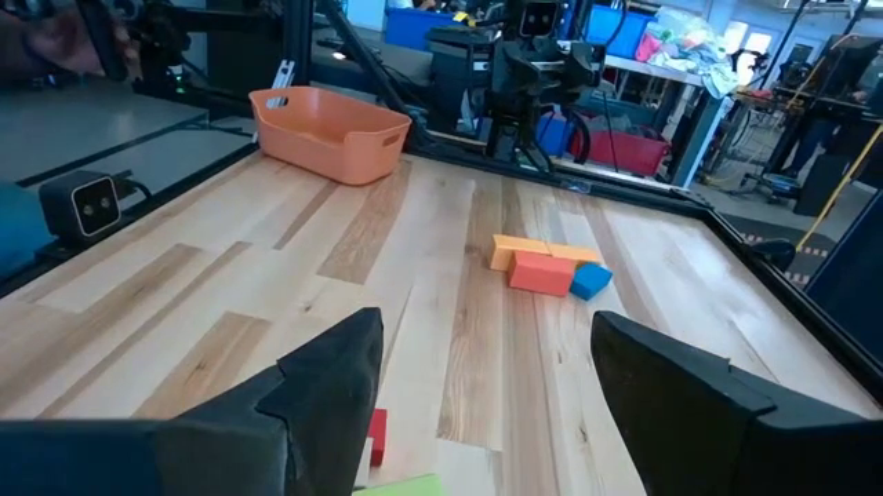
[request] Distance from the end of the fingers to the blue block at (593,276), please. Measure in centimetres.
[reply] 40.3
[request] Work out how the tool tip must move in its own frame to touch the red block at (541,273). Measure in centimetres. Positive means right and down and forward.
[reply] (8.2, 12.3, 32.0)
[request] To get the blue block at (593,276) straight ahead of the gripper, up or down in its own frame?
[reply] down
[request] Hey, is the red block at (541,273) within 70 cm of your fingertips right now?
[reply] Yes
